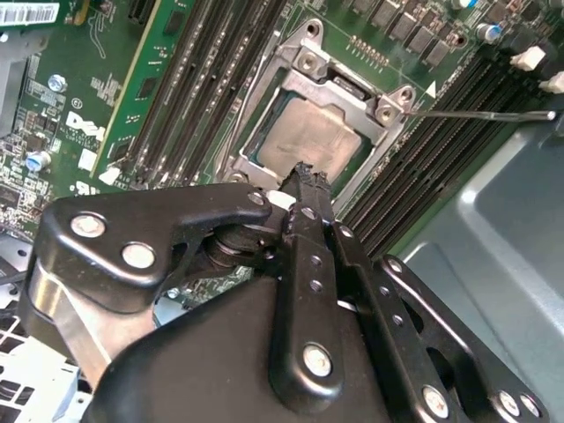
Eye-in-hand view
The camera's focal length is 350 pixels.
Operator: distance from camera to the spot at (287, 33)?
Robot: 15.7 cm.
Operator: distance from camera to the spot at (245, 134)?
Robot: 18.0 cm.
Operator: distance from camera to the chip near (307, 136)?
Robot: 17.5 cm.
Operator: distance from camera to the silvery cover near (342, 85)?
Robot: 16.5 cm.
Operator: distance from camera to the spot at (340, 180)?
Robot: 19.4 cm.
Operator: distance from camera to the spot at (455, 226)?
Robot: 19.4 cm.
